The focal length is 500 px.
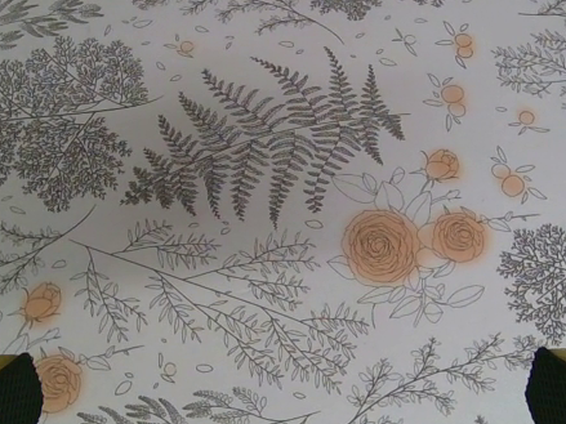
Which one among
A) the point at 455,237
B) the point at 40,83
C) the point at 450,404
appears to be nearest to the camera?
the point at 450,404

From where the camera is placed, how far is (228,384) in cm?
24.4

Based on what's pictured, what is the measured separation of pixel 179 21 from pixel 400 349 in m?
0.223

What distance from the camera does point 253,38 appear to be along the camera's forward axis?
0.294 m

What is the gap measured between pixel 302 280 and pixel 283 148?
0.238 feet

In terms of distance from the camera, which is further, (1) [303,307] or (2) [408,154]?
(2) [408,154]

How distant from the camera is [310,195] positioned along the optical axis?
269mm

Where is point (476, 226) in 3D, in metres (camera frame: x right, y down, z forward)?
(0.102, 0.007, 0.266)

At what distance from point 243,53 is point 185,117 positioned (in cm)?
5.2

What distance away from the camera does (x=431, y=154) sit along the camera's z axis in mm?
276

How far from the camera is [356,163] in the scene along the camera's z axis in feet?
0.899

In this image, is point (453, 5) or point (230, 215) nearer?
point (230, 215)

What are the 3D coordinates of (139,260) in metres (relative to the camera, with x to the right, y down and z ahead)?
(-0.074, 0.025, 0.259)

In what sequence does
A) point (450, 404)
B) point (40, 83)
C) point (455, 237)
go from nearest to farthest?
point (450, 404) < point (455, 237) < point (40, 83)

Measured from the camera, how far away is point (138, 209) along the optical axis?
0.874 feet

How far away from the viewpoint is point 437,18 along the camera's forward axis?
29.9 cm

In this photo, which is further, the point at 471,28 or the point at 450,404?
the point at 471,28

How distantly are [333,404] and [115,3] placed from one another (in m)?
0.260

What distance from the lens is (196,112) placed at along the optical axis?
0.281 meters

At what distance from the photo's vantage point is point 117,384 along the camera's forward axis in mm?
243

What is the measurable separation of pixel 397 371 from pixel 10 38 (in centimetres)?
28.9

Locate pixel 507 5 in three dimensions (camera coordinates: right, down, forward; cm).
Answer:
(13.7, -12.6, 30.2)

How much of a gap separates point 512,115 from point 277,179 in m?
0.138
